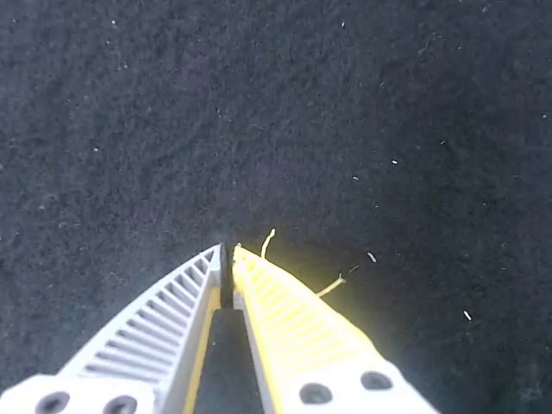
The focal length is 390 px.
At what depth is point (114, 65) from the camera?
0.142 metres

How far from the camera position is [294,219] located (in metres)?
0.137

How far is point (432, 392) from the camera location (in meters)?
0.130

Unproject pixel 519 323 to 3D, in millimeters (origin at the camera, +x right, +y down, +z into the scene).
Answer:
(87, 41, 134)

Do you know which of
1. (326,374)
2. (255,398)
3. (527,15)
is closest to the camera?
(326,374)

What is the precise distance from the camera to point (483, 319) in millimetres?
134

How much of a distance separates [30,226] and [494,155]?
165mm

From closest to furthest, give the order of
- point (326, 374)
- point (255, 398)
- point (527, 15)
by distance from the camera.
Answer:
point (326, 374), point (255, 398), point (527, 15)

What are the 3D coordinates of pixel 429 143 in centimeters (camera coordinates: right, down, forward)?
(5.9, -2.1, 14.2)

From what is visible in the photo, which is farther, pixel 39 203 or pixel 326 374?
pixel 39 203

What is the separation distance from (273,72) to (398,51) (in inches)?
1.85

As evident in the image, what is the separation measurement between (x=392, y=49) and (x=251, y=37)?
52mm

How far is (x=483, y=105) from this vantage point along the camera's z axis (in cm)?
14.4

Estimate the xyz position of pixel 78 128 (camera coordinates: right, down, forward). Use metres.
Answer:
(-0.066, -0.026, 0.140)

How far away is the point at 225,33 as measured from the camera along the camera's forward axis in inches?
5.68

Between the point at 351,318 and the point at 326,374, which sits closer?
the point at 326,374

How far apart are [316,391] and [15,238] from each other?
11.6 centimetres

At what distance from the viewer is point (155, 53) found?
14.3 centimetres

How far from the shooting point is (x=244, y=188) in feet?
0.453

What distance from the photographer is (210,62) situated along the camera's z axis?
143 mm

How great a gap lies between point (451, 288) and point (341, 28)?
101mm

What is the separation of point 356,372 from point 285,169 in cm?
7.8
